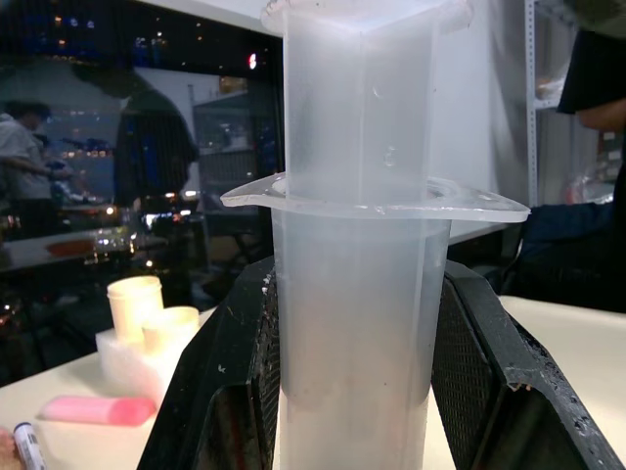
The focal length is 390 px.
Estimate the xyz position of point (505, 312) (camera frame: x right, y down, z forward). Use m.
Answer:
(0.034, 0.013, 0.068)

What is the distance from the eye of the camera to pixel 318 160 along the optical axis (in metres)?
0.071

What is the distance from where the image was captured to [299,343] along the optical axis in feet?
0.257

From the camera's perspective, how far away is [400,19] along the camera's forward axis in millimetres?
64

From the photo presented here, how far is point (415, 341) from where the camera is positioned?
0.075m

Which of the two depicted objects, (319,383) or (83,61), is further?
(83,61)

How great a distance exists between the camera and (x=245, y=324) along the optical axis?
0.068 meters

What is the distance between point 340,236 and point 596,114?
111.6 centimetres

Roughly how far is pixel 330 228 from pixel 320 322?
0.063 ft

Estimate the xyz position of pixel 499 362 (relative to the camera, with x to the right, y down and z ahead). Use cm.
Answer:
(2.9, 1.9, 6.0)

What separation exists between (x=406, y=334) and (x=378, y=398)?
0.047ft

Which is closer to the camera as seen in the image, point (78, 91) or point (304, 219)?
point (304, 219)

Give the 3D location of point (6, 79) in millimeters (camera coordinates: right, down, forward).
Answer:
(-662, -341, 814)

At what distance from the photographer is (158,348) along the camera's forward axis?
0.409m

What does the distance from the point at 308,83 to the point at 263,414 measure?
0.188ft

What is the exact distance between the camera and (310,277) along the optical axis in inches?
2.89

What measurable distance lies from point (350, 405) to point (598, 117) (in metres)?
1.121

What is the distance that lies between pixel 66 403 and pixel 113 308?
11.0 cm

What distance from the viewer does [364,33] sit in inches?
2.53

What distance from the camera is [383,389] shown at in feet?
0.248

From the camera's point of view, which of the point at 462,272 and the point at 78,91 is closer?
the point at 462,272
